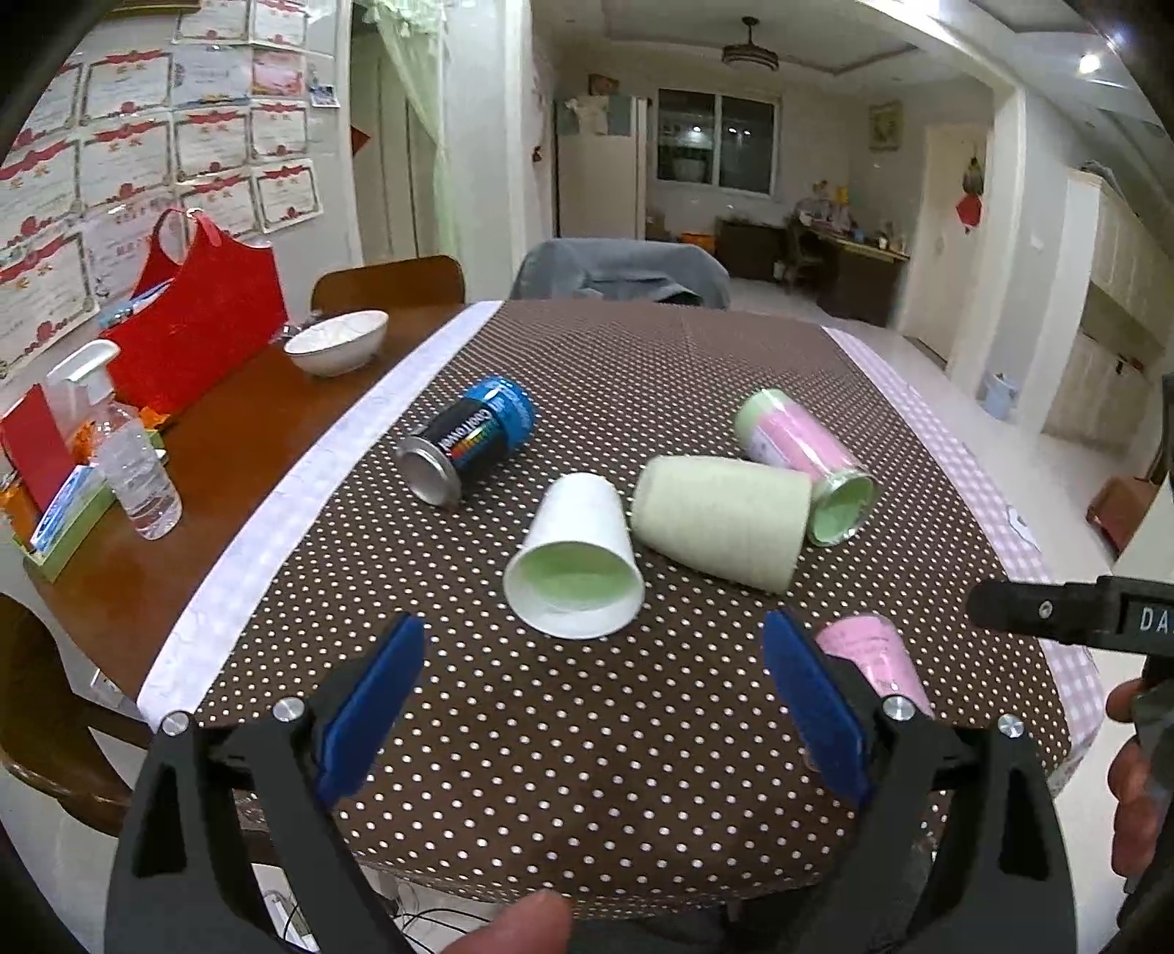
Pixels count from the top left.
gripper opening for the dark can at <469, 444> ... 0.060 meters.
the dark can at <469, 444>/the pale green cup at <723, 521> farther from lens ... The dark can.
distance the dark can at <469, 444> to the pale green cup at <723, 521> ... 0.189 meters.
